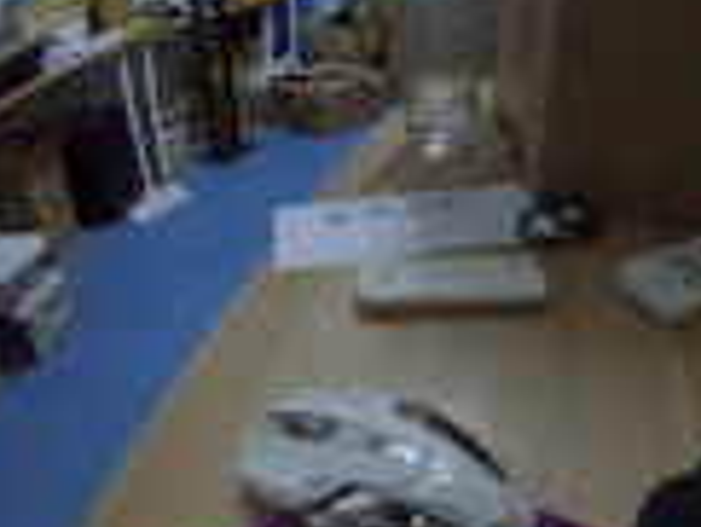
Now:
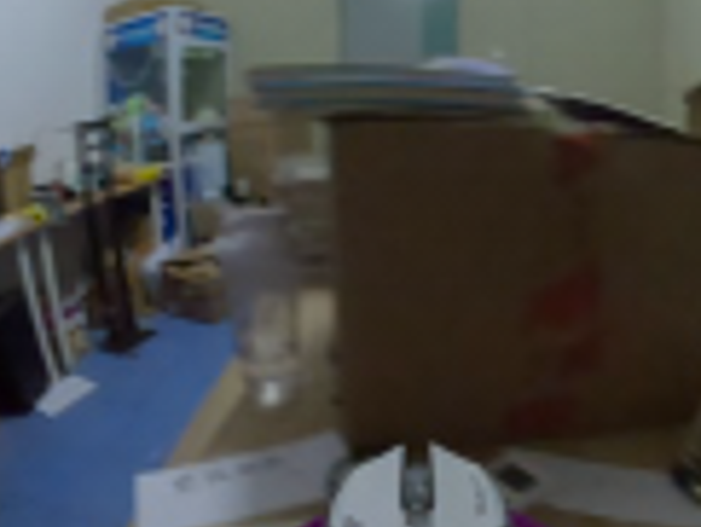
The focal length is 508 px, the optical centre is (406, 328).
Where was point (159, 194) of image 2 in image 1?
[271, 13]
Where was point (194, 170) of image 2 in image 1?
out of view
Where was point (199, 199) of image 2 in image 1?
[313, 21]
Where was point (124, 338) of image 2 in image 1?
[227, 150]
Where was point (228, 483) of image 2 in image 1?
[393, 220]
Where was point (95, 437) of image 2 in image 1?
[190, 243]
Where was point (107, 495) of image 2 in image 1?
[197, 299]
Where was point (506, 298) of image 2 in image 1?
out of view
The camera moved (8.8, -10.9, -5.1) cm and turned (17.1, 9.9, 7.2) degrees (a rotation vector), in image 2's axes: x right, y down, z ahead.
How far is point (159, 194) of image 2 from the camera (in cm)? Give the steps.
Match in image 1: (271, 13)
Lens distortion: too large to triangulate
Depth ≈ 290.2 cm
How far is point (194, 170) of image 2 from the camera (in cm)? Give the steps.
Match in image 1: out of view, so can't triangulate
Depth ≈ 313.1 cm
